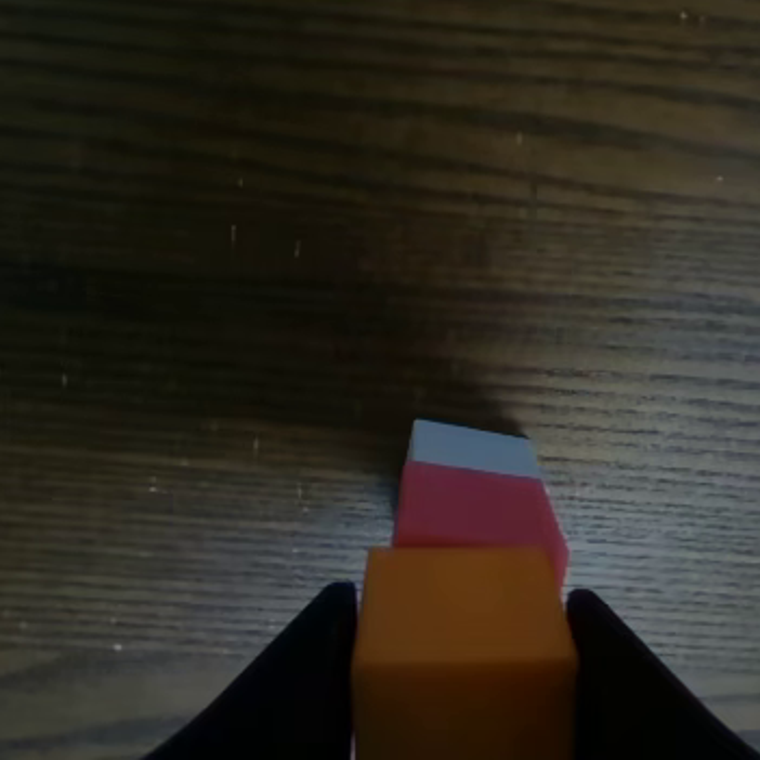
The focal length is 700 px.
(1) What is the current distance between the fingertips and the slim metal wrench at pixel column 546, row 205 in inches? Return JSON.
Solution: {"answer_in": null}
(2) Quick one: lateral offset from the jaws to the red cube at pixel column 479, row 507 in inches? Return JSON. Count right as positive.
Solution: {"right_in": 0.1}
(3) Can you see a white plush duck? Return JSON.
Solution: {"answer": false}
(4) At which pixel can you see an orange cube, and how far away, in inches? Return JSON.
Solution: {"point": [462, 657], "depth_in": 3.2}
